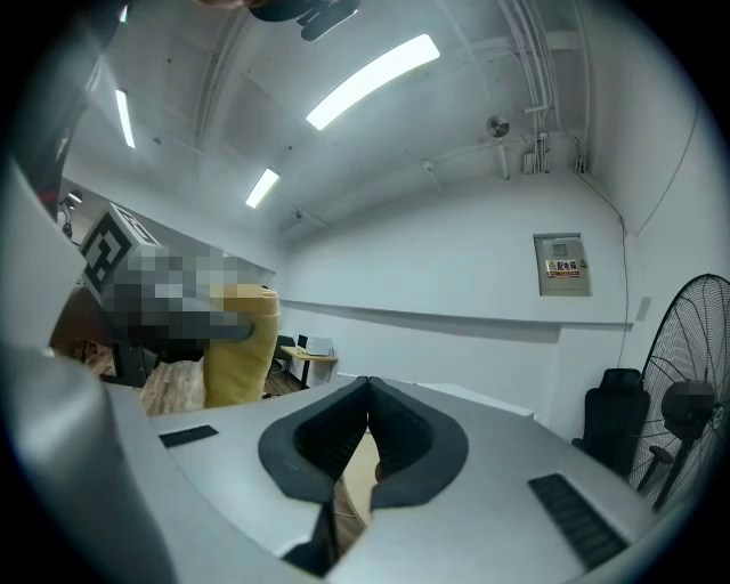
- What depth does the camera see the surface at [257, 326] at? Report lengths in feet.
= 0.5
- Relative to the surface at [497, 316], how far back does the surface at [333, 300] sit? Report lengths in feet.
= 4.2
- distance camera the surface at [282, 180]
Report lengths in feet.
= 8.0
